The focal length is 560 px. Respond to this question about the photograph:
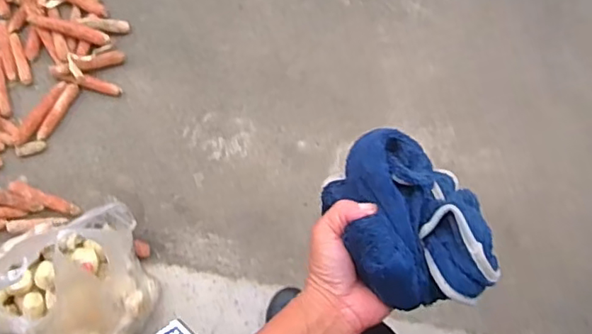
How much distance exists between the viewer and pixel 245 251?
1.360m

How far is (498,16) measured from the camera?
4.791 ft

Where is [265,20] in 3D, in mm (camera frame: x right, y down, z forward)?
(-80, -388, 1487)

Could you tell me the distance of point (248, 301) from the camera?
4.284 ft

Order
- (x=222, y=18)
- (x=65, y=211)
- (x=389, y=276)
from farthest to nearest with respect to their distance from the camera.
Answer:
(x=222, y=18) → (x=65, y=211) → (x=389, y=276)

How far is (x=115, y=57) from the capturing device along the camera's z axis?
141.3 centimetres

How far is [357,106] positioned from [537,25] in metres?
0.506

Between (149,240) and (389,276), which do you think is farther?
(149,240)

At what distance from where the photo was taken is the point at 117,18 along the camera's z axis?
1.454 meters

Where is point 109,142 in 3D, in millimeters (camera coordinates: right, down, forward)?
(-469, -61, 1397)

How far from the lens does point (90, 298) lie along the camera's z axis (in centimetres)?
110.3

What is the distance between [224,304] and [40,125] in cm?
64.1

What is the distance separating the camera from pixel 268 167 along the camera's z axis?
4.588 ft

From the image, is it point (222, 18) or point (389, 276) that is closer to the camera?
point (389, 276)

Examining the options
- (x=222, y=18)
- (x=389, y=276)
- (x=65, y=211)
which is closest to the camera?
(x=389, y=276)

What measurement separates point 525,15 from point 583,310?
29.03 inches

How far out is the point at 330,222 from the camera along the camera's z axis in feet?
1.511

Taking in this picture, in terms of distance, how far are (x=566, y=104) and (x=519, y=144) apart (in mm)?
161

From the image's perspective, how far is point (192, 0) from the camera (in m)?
1.481

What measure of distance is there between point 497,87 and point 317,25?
1.584 ft

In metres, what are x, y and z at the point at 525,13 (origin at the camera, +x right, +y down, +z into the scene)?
(0.587, -0.394, 1.466)

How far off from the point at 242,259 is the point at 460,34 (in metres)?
0.790
